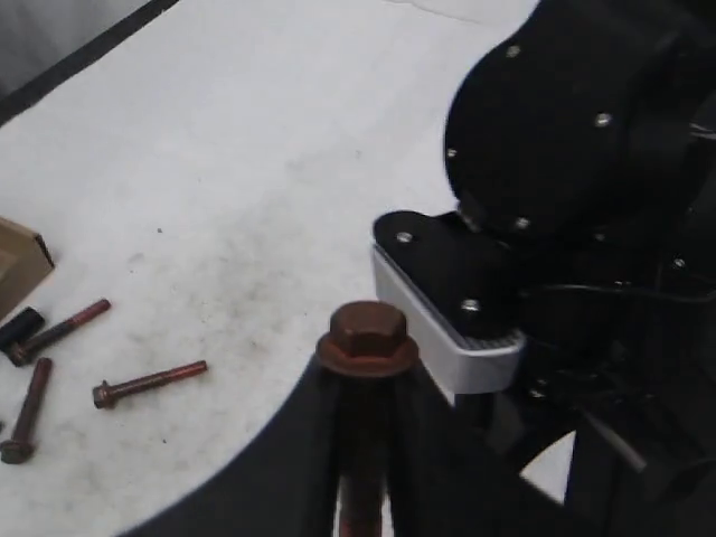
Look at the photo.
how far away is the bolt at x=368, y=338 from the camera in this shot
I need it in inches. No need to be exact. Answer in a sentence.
The bolt at x=368, y=338 has a depth from the camera of 4in.
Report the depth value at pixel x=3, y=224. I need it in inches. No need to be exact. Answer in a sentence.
In camera coordinates, pixel x=3, y=224 has a depth of 17in.
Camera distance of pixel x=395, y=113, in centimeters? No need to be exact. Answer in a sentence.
Measured from the camera, pixel x=395, y=113 is 61cm away.
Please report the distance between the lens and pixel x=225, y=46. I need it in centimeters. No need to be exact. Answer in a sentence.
Relative to the camera, pixel x=225, y=46 sits at a depth of 68cm.
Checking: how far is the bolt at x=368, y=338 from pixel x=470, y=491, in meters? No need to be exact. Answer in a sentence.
The direct distance between the bolt at x=368, y=338 and pixel x=470, y=491 works out to 0.04m.
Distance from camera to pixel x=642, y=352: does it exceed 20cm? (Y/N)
Y.
